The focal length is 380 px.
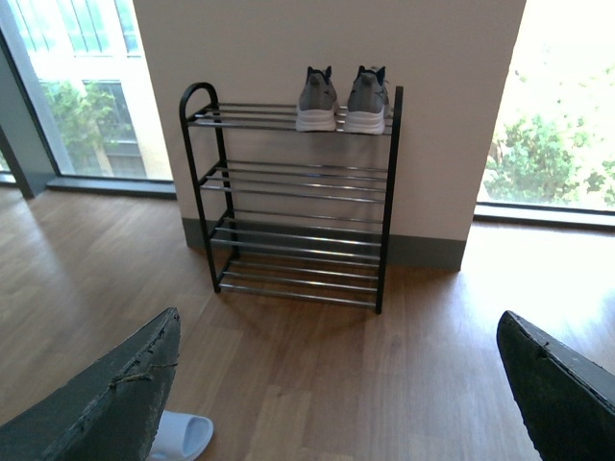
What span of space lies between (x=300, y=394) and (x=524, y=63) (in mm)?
1196

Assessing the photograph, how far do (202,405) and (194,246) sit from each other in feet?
2.128

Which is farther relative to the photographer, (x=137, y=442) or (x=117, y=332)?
(x=117, y=332)

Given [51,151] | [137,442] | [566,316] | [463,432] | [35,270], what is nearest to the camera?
[137,442]

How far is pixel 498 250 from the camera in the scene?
125.6 cm

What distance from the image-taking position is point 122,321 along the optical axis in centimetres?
106.7

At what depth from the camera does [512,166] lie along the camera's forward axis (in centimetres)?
137.9

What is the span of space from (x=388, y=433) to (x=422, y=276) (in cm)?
51.0

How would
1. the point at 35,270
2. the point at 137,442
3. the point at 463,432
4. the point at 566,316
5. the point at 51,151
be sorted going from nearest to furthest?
the point at 137,442
the point at 463,432
the point at 566,316
the point at 35,270
the point at 51,151

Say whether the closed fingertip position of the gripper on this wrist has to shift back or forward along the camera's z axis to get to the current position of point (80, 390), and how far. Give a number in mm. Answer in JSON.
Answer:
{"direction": "back", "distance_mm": 31}

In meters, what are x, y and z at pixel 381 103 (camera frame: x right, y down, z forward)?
(0.153, -0.271, 0.784)

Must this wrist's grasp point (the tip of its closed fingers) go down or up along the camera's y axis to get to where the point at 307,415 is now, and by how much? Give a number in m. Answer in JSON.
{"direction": "down", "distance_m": 0.357}

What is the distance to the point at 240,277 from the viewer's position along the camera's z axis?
1.174 m

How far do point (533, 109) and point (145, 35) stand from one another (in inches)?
47.94

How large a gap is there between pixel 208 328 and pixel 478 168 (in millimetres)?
844

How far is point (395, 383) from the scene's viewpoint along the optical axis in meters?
0.860

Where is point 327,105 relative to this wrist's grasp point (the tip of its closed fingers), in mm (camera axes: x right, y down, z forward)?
(32, -285, 673)

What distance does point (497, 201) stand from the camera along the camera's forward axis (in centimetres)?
146.4

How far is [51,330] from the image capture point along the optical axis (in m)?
1.031

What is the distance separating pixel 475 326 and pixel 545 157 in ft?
2.417

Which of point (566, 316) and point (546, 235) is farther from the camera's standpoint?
point (546, 235)

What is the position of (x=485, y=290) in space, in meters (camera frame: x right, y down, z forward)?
(0.513, 0.160, 1.098)

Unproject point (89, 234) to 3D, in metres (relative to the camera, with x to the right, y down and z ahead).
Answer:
(-0.825, -0.001, 1.440)

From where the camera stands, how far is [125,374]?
0.073 m

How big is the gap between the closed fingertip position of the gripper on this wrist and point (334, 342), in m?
0.885

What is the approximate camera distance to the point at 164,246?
136.0cm

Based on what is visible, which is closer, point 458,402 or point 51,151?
point 458,402
